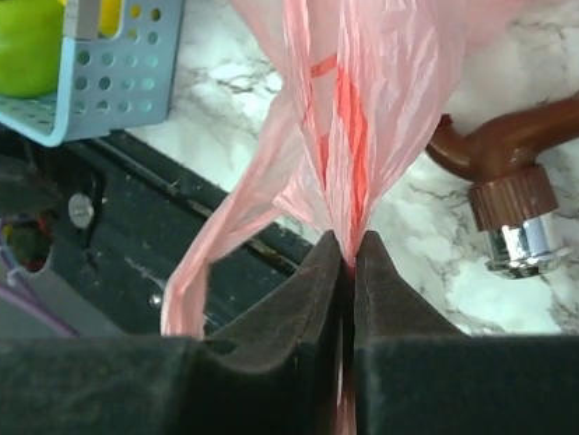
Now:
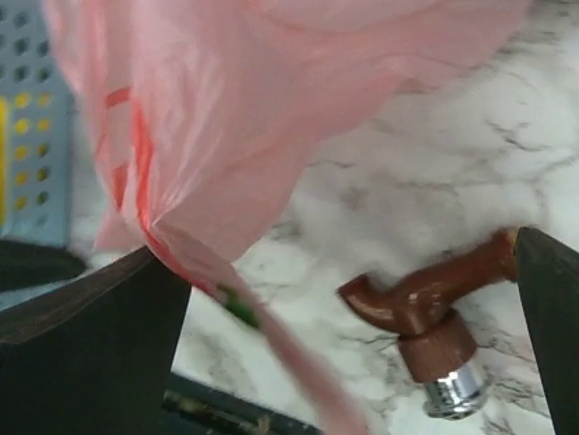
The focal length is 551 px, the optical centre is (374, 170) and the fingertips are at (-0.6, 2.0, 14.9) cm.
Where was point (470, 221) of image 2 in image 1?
[575, 70]
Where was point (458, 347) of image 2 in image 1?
[533, 196]
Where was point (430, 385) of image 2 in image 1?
[493, 233]
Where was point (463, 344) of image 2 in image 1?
[541, 195]
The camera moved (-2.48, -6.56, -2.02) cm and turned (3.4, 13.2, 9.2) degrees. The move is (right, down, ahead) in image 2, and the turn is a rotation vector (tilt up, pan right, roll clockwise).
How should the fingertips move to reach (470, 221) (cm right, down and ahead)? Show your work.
Match in image 1: (575, 70)
Lens distortion: small
With the camera's turn undone = (575, 70) rotated by (-3.4, -13.2, -9.2) degrees = (425, 89)
Disparity in y = 89 - 221 = -132 px
Pixels from centre = 89 - 170 = -81 px
Depth = (focal length × move down - pixels from centre × move ahead) / disparity = (551 × (-6.56) - (-81) × (-2.02)) / (-132) = (-3614.56 - 163.62) / (-132) = -3778.18 / (-132) = 28.6 cm
Right of the camera = (x - centre x) × depth / focal length = (470 - 374) × 28.6 / 551 = 5.0 cm
Down from the camera = (y - centre y) × depth / focal length = (221 - 170) × 28.6 / 551 = 2.6 cm
Offset = (right, down, depth) - fingertips = (5.0, 2.6, 28.6) - (-0.6, 2.0, 14.9) = (5.6, 0.6, 13.7) cm
Between the fingers? no
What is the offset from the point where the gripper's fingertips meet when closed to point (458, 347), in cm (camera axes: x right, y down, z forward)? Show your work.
Match in image 1: (533, 196)
Lens distortion: small
With the camera's turn undone = (533, 196) rotated by (-3.4, -13.2, -9.2) degrees = (407, 212)
Disparity in y = 212 - 347 = -135 px
Pixels from centre = 212 - 170 = 42 px
Depth = (focal length × move down - pixels from centre × move ahead) / disparity = (551 × (-6.56) - 42 × (-2.02)) / (-135) = (-3614.56 - (-84.84)) / (-135) = -3529.72 / (-135) = 26.1 cm
Right of the camera = (x - centre x) × depth / focal length = (458 - 374) × 26.1 / 551 = 4.0 cm
Down from the camera = (y - centre y) × depth / focal length = (347 - 170) × 26.1 / 551 = 8.4 cm
Offset = (right, down, depth) - fingertips = (4.0, 8.4, 26.1) - (-0.6, 2.0, 14.9) = (4.6, 6.4, 11.2) cm
Between the fingers? no
